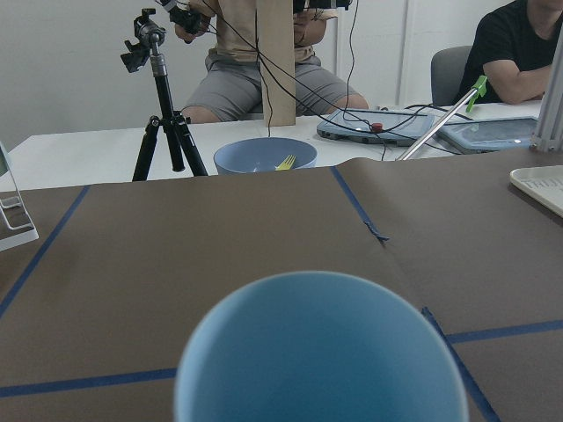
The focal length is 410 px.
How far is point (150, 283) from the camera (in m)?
0.432
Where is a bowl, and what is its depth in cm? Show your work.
Location: (257, 154)
Edge pixels: (214, 159), (315, 149)
Size in pixels = √((315 - 214)² + (159 - 149)²) = 101 px
Actual size ≈ 19.7 cm
Distance = focal length × actual size / size in pixels = 410 × 19.7 / 101 = 80.0 cm
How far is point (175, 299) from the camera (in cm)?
40.8
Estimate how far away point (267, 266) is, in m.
0.451
